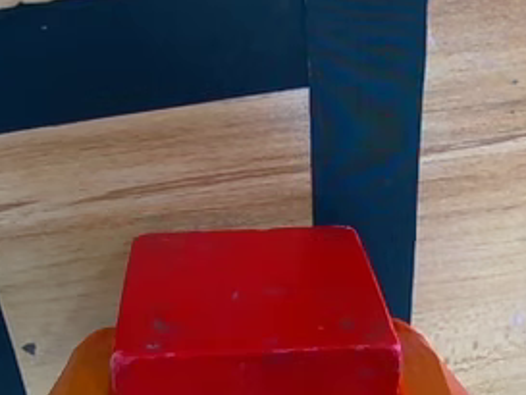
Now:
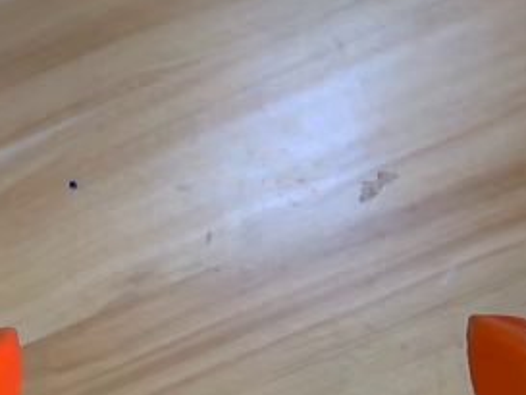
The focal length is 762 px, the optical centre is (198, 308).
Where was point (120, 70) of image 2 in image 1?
out of view
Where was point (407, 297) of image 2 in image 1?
out of view
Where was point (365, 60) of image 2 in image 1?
out of view
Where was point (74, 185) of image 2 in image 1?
out of view
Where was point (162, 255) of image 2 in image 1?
out of view
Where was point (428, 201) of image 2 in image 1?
out of view
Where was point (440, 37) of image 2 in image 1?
out of view
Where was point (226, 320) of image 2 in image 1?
out of view
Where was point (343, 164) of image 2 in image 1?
out of view
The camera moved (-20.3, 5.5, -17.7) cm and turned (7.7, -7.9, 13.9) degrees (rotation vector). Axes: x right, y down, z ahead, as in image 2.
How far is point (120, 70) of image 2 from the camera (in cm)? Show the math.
Same point in image 1: out of view, so can't triangulate
Depth ≈ 28.4 cm
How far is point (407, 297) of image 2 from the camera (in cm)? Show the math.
Same point in image 1: out of view, so can't triangulate
Depth ≈ 33.0 cm
